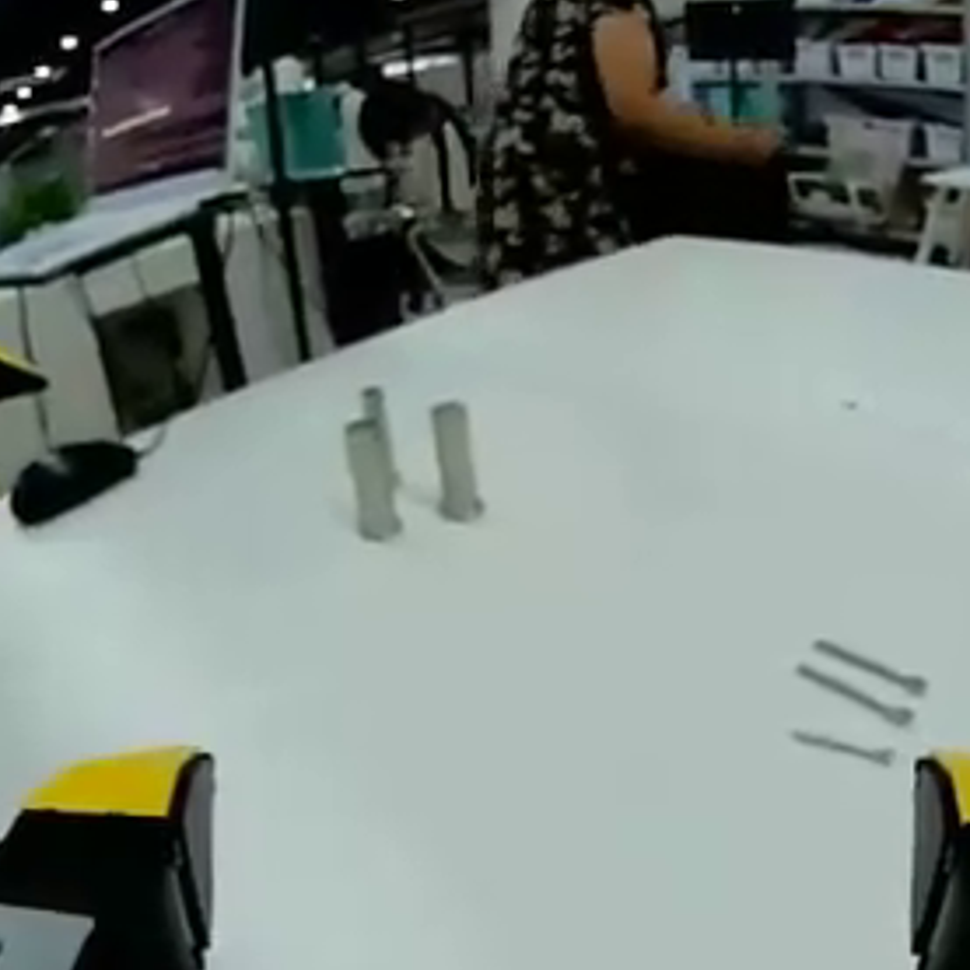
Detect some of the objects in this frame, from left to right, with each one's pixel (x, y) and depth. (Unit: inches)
- black computer mouse: [71, 474]; 18.2 in
- gray metal cylinder: [369, 463]; 15.2 in

